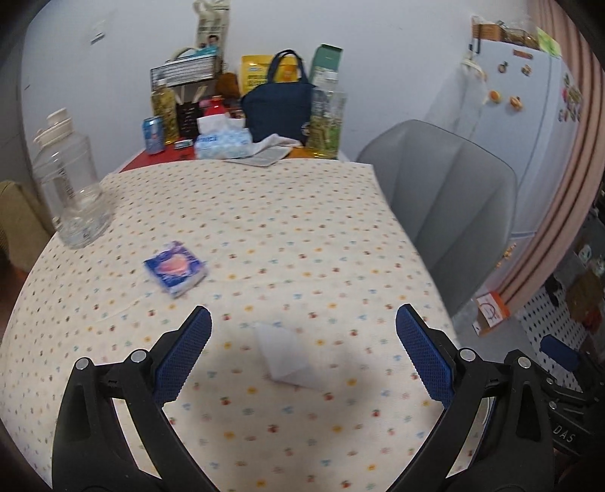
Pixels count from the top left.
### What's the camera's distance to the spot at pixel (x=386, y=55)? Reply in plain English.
Roughly 0.718 m.

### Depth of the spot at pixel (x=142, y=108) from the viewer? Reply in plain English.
Depth: 0.720 m.

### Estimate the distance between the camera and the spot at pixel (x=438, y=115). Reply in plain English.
0.879 m.

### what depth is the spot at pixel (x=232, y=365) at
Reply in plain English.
It's about 0.186 m away.

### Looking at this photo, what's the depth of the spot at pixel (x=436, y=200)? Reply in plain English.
I'd say 0.558 m.

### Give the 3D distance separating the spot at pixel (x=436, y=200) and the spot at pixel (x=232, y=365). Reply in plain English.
About 0.615 m.

